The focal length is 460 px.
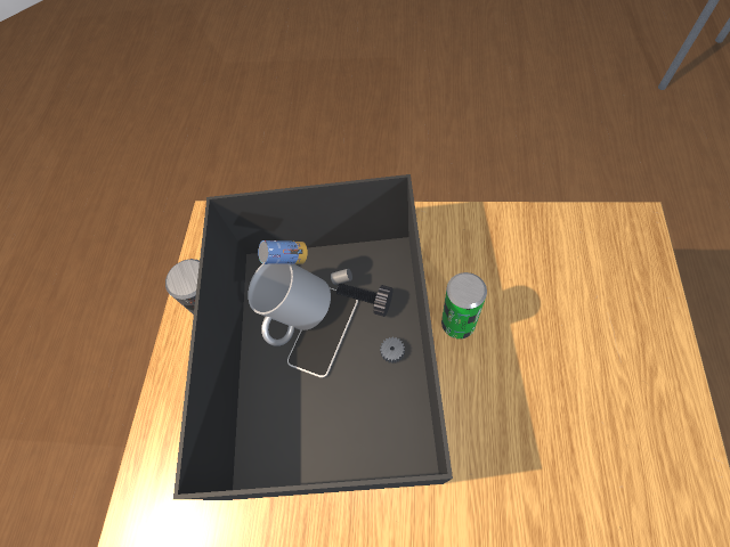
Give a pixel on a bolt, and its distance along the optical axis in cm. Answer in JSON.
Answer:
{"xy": [368, 298], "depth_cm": 72.6}

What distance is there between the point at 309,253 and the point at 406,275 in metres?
0.176

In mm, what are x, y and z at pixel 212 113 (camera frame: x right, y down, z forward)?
(-664, -698, 1995)

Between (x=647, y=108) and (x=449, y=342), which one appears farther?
(x=647, y=108)

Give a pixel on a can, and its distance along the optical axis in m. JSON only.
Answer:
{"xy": [463, 304], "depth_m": 0.599}

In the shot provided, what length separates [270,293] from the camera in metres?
0.731

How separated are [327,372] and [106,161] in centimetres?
171.9

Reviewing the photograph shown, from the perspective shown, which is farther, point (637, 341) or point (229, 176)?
point (229, 176)

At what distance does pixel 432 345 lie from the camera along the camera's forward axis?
54.1 centimetres

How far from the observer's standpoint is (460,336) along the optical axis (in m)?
0.701

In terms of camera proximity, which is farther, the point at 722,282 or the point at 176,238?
the point at 176,238

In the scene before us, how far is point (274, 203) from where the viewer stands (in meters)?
0.690

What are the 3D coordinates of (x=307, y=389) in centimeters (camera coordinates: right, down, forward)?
(-8.8, 17.7, 70.1)

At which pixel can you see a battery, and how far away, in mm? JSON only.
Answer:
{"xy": [282, 252], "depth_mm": 634}

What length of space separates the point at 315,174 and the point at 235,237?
3.517ft

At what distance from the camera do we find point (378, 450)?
2.138 ft

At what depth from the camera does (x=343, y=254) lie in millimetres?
800

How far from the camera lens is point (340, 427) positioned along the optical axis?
670mm

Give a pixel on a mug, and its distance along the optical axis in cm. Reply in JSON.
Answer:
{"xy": [298, 302], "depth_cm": 66.4}

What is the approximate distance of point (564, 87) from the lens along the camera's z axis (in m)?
1.869

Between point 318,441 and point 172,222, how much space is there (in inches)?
53.08
